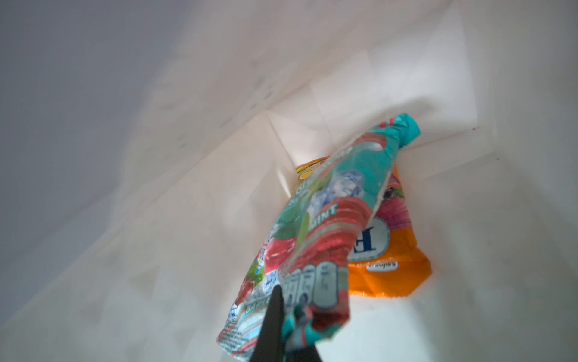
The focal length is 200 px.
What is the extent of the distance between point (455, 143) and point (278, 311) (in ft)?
0.697

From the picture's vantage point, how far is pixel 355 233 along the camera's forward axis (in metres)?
0.097

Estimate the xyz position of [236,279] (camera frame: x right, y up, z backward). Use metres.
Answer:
(-0.040, -0.077, -0.168)

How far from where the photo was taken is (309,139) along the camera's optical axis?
24.6 cm

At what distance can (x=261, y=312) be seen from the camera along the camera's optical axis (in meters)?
0.101

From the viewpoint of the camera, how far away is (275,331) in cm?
6.6

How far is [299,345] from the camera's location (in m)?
0.060

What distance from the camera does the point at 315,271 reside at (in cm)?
8.2

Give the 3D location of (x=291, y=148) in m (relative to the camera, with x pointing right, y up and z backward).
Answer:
(0.008, 0.036, -0.251)

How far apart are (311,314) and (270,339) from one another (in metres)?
0.015

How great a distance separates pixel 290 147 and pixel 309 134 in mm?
28

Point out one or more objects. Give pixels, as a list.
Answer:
- teal-red candy packet [328, 219]

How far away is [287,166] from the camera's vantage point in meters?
0.247

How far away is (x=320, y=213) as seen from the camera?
0.110m
